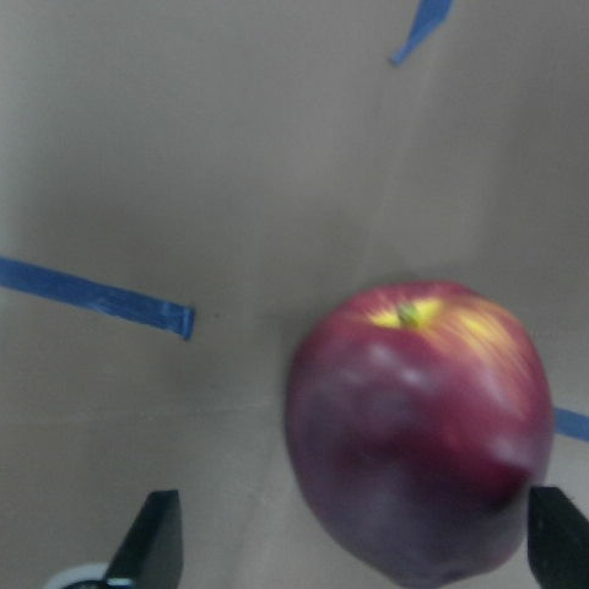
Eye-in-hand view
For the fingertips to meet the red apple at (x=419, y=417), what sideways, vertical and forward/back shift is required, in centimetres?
2.1 right, 2.0 up, 1.3 forward

